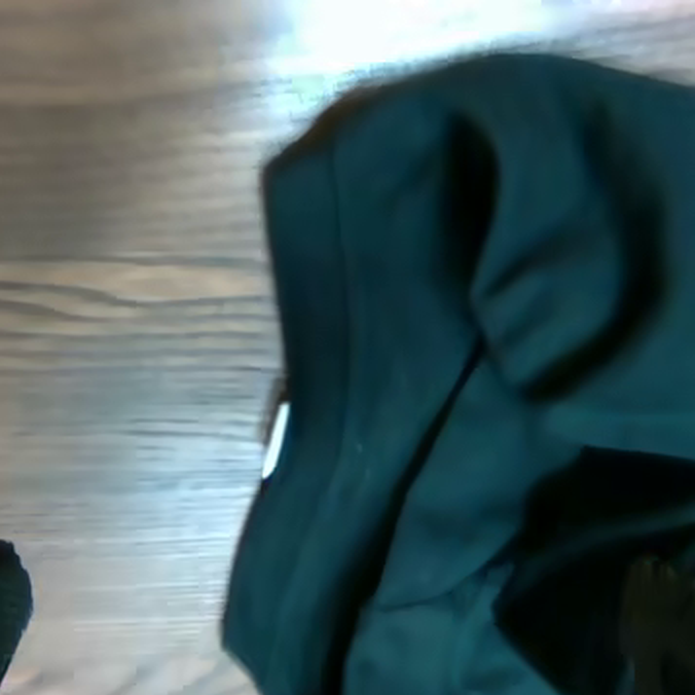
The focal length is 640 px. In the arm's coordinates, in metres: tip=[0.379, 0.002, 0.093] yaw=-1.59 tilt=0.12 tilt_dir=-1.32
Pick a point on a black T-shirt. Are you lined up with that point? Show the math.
Black T-shirt: pixel (610, 261)
Spot straight below the gripper: (282, 321)
Offset right in the image ≈ 0.099 m
Offset up in the image ≈ 0.018 m
Image right, in the arm's axes = (cos(yaw), sin(yaw)) = (cos(-1.59), sin(-1.59)) = (-0.019, -1.000)
Image up, in the arm's axes = (-sin(yaw), cos(yaw)) = (1.000, -0.019)
Move = offset right * image right + offset up * image up = 0.099 * (-0.019, -1.000) + 0.018 * (1.000, -0.019) = (0.016, -0.099) m
Target = tip + move = (0.379, 0.002) + (0.016, -0.099) = (0.395, -0.097) m
Distance to move = sqrt(0.016^2 + (-0.099)^2) = 0.100 m
Lined up (within 0.02 m)? 0.100 >= 0.02, so no
